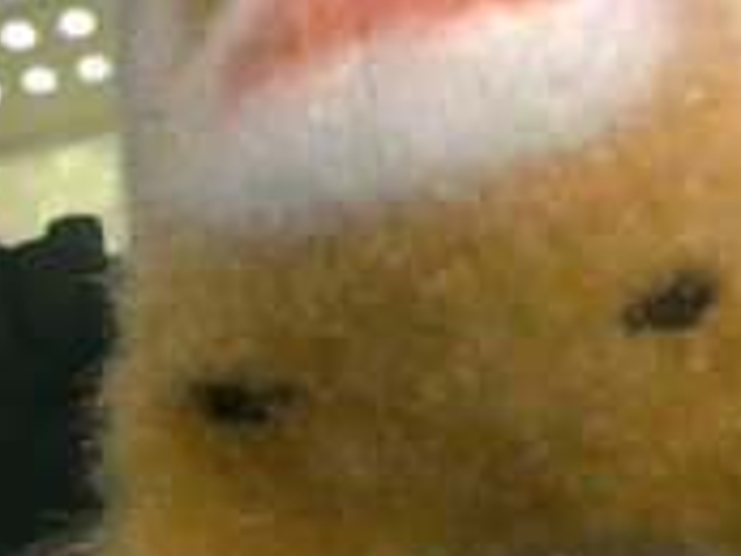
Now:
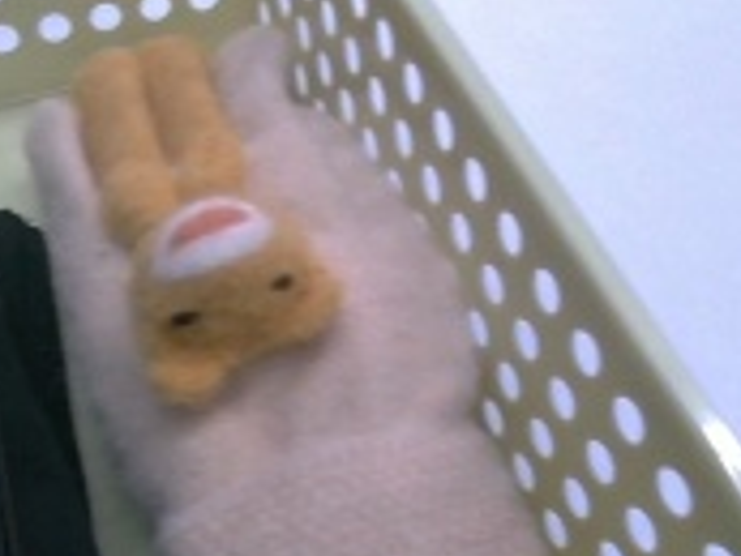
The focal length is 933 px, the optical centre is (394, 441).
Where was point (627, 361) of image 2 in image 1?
out of view
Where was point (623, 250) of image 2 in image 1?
out of view
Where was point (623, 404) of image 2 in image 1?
out of view
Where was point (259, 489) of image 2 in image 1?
out of view
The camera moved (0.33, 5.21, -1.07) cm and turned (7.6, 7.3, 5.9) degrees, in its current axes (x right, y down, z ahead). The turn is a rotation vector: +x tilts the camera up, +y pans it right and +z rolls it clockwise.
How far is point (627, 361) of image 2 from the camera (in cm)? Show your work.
Same point in image 1: out of view, so can't triangulate
Depth: about 15.7 cm
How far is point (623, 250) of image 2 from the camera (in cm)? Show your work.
Same point in image 1: out of view, so can't triangulate
Depth: about 27.2 cm
